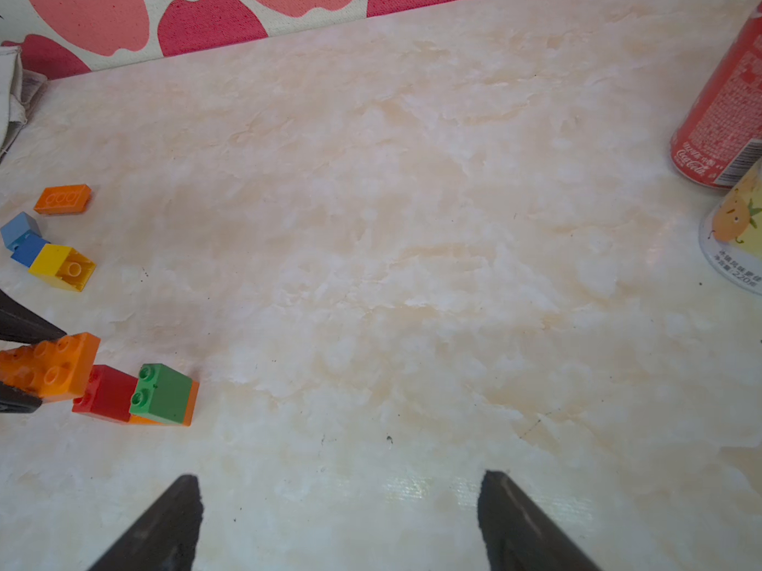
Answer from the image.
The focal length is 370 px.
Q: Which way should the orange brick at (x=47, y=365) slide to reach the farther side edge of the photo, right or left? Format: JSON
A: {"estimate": "right"}
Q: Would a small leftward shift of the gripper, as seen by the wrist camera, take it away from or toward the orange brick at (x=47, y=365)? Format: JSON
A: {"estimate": "toward"}
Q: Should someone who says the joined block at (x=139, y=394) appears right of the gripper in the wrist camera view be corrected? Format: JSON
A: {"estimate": "yes"}
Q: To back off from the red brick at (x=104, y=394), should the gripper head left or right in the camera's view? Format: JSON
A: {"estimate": "right"}
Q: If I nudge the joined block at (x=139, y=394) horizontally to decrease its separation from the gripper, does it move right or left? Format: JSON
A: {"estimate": "right"}
